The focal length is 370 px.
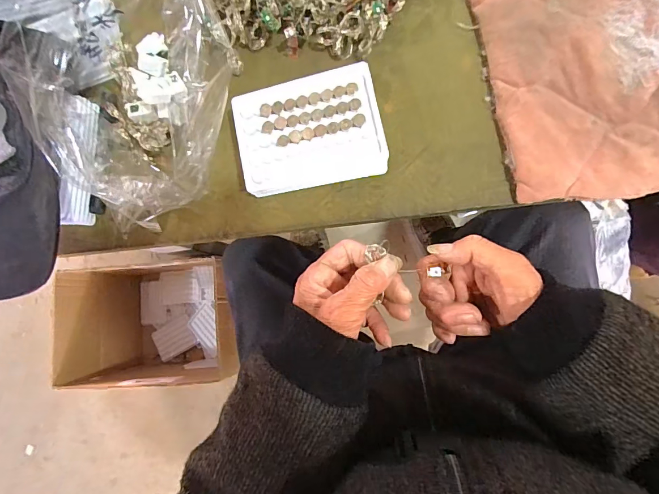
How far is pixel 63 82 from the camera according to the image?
32.5 centimetres

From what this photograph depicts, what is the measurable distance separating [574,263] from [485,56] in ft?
0.981

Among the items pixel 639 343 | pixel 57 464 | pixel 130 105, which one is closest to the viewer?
pixel 639 343

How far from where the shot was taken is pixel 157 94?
1.089 feet

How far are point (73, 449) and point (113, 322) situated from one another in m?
0.542

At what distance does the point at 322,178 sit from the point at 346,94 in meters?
0.077

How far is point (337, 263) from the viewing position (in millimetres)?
289

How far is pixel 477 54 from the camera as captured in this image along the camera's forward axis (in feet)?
1.157

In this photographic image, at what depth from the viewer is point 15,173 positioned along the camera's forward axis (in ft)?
1.135

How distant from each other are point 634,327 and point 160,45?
480 millimetres

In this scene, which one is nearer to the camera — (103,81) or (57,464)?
(103,81)

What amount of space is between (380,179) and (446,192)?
2.42 inches

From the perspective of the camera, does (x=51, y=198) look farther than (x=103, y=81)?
No

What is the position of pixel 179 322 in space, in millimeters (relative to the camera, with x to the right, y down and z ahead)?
(-450, 226, 1118)

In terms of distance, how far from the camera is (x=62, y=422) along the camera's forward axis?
1201 mm

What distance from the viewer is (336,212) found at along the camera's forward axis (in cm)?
35.5

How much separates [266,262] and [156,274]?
2.302ft

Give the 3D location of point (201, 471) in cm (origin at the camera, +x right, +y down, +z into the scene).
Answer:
(-9.0, 15.8, 26.1)

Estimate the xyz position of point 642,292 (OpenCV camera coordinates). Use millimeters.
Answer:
(793, 116, 944)

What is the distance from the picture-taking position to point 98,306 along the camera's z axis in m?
0.983

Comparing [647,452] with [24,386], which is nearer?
[647,452]

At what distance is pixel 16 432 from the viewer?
121.0 centimetres

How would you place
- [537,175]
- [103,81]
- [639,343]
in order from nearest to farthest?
1. [639,343]
2. [537,175]
3. [103,81]
